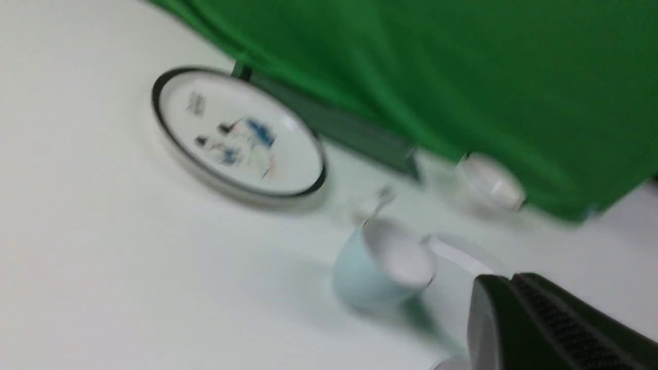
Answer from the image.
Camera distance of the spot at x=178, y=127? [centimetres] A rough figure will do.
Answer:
Depth: 43 cm.
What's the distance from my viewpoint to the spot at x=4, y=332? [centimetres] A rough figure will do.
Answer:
Its depth is about 26 cm.
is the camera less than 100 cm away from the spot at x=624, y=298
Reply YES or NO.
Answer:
YES
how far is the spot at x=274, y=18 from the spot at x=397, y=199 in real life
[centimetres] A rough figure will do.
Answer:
Approximately 28 cm.
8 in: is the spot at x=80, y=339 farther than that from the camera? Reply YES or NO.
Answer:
YES
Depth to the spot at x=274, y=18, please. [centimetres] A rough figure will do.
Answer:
I'd estimate 60 cm.
